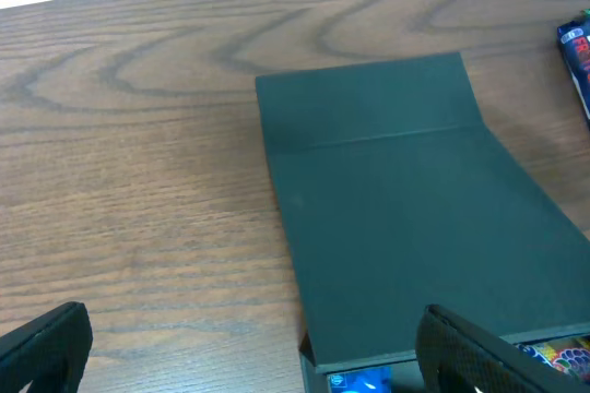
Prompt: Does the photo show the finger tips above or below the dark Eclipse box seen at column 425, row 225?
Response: Below

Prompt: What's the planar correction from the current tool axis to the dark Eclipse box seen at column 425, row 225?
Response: Right 0.126 m; down 0.057 m

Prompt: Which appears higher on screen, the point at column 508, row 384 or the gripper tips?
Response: The gripper tips

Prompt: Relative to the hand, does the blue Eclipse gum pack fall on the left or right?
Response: Right

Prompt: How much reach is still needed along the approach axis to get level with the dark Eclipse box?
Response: 0.148 m

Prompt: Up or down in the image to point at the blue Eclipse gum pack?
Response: Up

